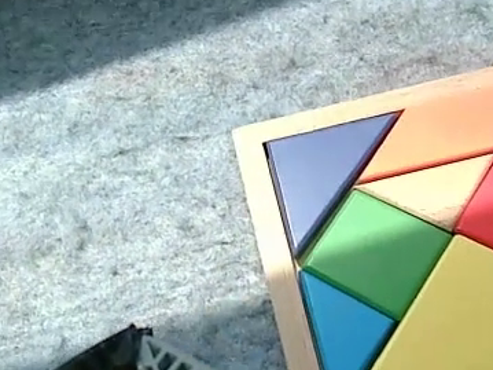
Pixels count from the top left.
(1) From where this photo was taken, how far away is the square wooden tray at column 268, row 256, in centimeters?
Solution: about 21.9 cm
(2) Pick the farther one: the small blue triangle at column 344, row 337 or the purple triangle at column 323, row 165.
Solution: the purple triangle
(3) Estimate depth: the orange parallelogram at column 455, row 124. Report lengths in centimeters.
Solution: about 22.8 cm
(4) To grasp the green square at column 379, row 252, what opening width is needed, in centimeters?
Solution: about 3.6 cm
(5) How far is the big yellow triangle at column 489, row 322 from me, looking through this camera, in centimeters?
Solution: about 19.4 cm
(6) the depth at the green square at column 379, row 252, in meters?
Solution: about 0.210 m
